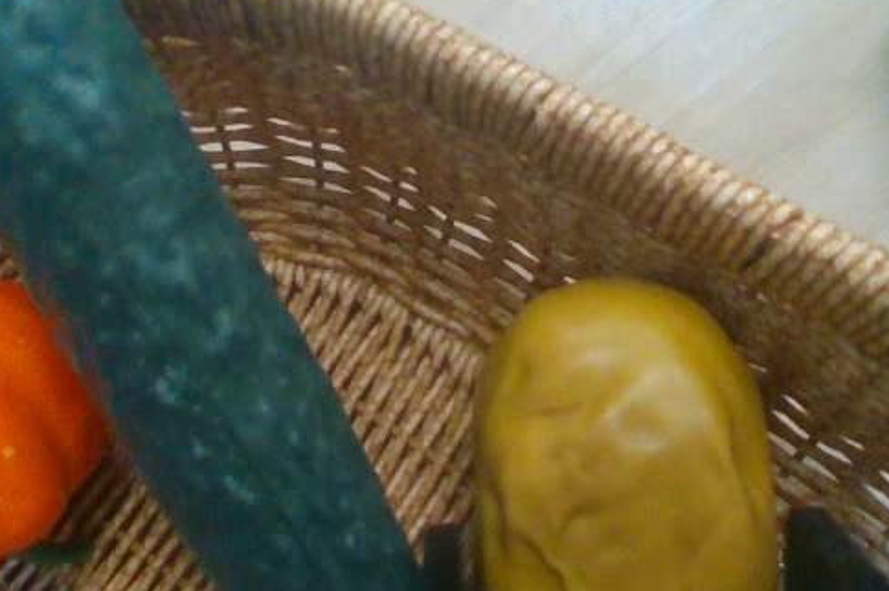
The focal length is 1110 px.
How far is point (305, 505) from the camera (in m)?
0.193
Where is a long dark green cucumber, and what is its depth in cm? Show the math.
Location: (43, 94)
Endpoints: (59, 314), (236, 217)
Span in the image = sqrt((236 - 59)^2 + (314 - 217)^2) = 202 px
True span: about 3.4 cm
Depth = focal length * true span / span in the image = 1110 * 3.4 / 202 = 18.7 cm
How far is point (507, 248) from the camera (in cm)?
22.5
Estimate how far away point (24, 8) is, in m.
0.174
